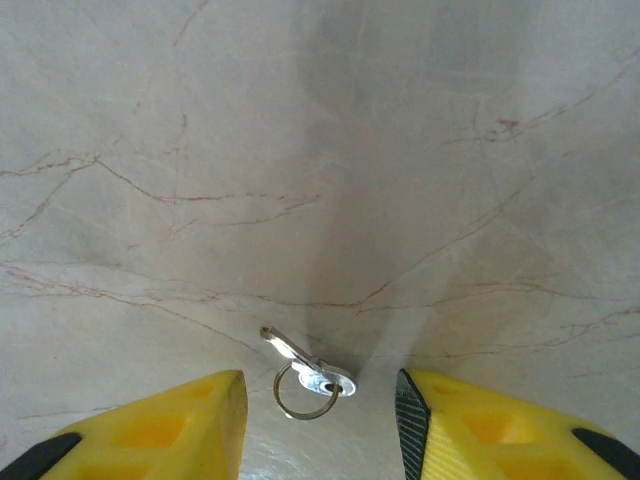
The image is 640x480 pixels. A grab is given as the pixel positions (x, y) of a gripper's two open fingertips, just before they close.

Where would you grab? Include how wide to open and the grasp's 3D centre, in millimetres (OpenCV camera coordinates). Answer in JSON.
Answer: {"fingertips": [[260, 321], [335, 445]], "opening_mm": 44, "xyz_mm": [-4, 36, 97]}

